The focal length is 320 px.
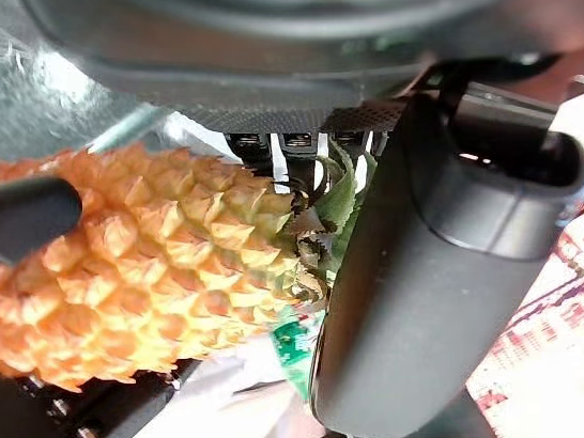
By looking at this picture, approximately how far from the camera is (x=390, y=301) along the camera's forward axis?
2.45 inches

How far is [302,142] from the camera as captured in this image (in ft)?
0.38

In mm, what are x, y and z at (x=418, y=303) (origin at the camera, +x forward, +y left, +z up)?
(60, -24, -16)

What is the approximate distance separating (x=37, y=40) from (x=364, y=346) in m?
0.28

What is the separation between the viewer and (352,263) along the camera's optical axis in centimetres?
7.3

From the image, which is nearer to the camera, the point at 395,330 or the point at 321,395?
the point at 395,330

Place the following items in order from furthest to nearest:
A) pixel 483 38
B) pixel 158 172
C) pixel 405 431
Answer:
1. pixel 158 172
2. pixel 405 431
3. pixel 483 38

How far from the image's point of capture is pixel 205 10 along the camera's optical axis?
0.152 ft

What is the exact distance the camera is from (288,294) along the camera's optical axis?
0.367 ft

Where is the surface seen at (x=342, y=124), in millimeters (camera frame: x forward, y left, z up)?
(90, -14, 26)

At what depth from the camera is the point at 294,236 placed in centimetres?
11.4

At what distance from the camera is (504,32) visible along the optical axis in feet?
0.15

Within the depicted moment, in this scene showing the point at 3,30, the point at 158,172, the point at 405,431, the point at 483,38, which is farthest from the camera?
the point at 3,30

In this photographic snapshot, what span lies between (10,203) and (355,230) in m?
0.11

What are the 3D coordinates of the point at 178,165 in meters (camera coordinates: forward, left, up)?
(0.120, 0.040, 0.019)

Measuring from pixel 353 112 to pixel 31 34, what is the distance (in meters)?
0.25

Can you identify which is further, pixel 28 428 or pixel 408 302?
pixel 28 428

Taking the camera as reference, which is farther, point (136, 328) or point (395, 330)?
point (136, 328)

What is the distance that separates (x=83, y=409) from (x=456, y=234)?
181mm

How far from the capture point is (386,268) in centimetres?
6.1

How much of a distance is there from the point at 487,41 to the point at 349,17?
2.1 centimetres

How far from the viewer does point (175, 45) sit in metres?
0.05

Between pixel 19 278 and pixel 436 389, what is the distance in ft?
0.46
